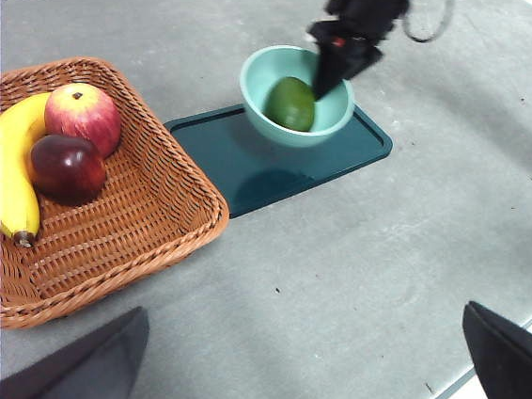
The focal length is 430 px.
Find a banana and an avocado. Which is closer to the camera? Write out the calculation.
Banana: at (16, 184), depth ~ 37.6 cm
Avocado: at (290, 103), depth ~ 47.7 cm
Comparison: 37.6 < 47.7
Closer to the camera: banana
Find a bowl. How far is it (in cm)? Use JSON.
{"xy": [260, 69], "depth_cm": 48.5}
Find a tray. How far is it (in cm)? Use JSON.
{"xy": [258, 167], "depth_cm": 50.5}
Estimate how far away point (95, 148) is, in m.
0.403
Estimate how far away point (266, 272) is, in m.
0.419
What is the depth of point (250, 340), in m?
0.373
